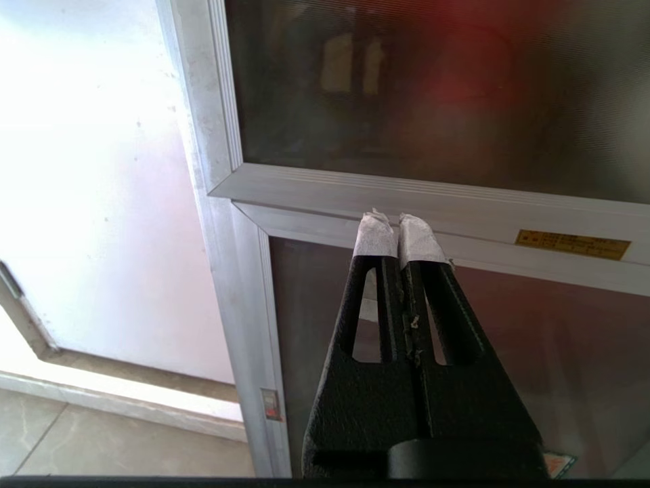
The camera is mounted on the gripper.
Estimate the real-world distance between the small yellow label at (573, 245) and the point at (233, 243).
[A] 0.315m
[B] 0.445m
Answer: A
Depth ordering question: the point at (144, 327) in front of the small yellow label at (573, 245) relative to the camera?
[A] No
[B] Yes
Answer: A
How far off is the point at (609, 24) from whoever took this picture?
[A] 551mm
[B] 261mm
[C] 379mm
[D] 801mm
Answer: B
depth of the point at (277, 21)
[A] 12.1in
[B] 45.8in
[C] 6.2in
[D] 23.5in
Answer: A
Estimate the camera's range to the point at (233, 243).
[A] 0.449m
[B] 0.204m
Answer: A
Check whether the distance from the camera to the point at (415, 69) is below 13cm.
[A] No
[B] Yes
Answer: A
